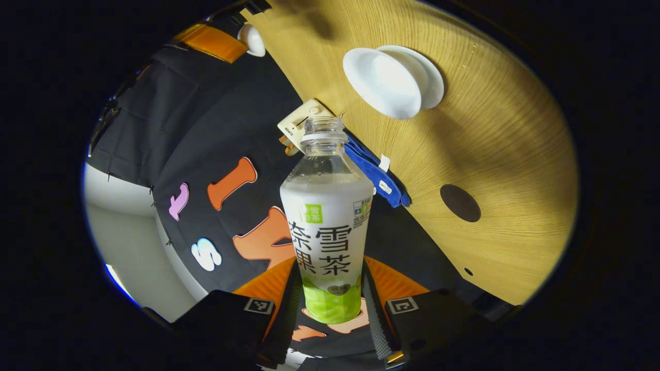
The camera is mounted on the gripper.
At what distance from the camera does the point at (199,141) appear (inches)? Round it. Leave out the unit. 23
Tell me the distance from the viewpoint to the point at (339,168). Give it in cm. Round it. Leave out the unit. 9
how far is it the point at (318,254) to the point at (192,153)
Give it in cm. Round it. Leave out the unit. 87
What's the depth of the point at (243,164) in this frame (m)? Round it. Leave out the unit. 0.66
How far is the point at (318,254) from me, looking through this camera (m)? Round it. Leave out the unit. 0.09
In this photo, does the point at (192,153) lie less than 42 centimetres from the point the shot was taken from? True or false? False.
